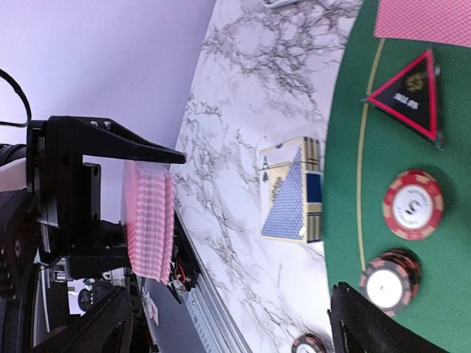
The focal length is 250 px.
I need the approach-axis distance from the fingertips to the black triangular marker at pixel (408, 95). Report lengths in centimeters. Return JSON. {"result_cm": 7.9}
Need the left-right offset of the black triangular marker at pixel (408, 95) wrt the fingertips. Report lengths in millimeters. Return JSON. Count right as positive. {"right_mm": 116}
